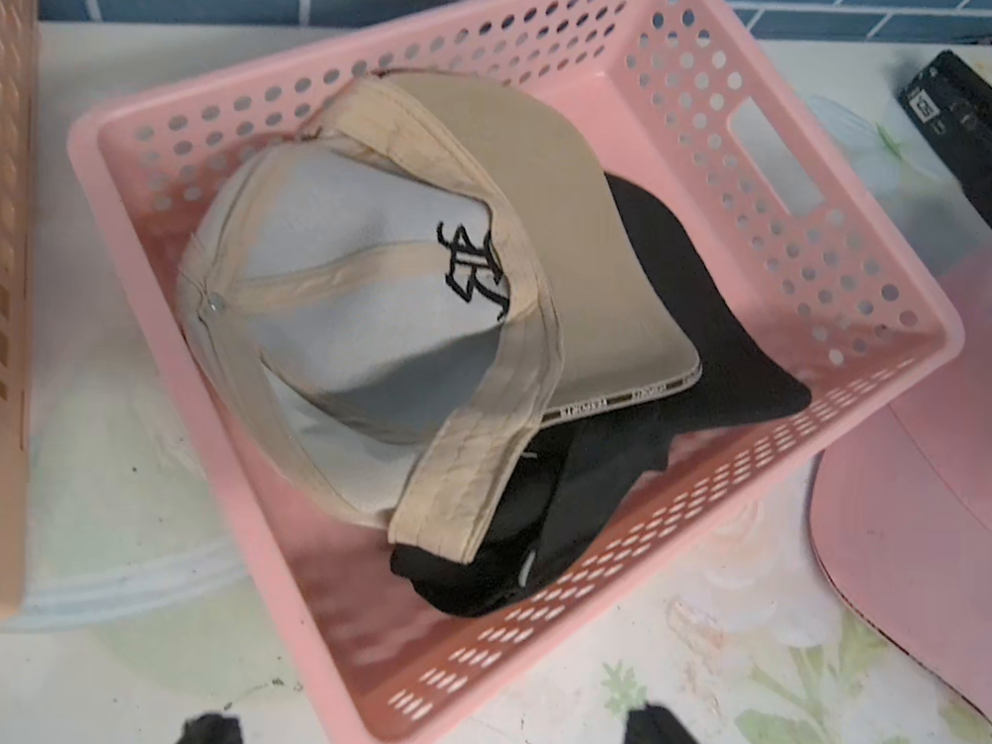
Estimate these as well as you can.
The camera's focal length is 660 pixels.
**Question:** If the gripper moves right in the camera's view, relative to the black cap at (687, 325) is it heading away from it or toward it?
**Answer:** toward it

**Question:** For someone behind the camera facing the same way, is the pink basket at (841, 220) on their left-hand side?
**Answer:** no

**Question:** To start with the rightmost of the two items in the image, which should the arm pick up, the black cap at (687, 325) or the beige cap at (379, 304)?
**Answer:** the black cap

